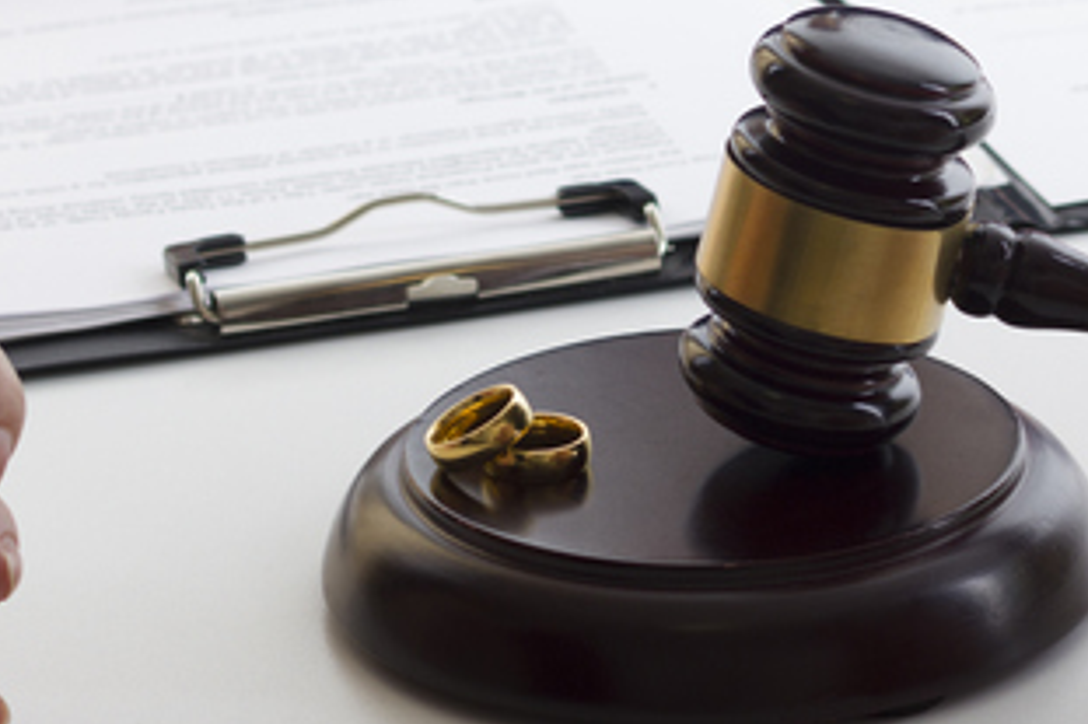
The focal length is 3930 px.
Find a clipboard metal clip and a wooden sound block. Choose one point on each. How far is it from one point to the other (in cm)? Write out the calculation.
Clipboard metal clip: at (425, 274), depth: about 63.1 cm
Wooden sound block: at (718, 557), depth: about 54.4 cm
Gap in the image plane: about 5.8 cm
Depth gap = 63.1 - 54.4 = 8.7 cm
Straight-line distance = sqrt(gap in the image plane^2 + depth gap^2) = sqrt(5.8^2 + 8.7^2) = 10.5 cm
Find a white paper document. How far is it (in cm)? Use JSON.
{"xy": [187, 36], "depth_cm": 71.8}
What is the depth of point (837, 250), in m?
0.555
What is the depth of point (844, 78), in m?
0.550
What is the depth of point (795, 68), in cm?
55.2
